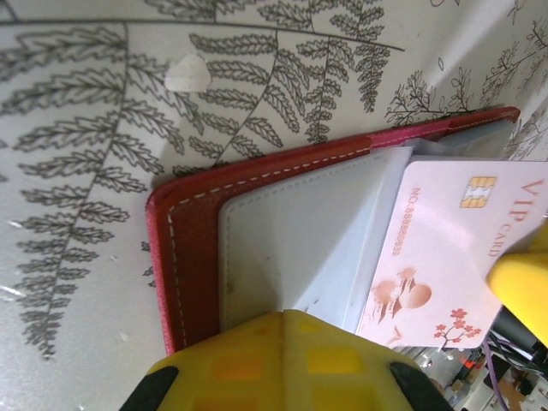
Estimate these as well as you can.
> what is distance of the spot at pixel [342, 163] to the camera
I'd estimate 0.081 m.
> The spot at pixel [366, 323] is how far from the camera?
0.131 m, roughly.
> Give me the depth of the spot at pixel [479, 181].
I'd say 0.101 m.
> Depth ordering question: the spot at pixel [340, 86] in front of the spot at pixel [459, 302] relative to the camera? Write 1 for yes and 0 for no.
1
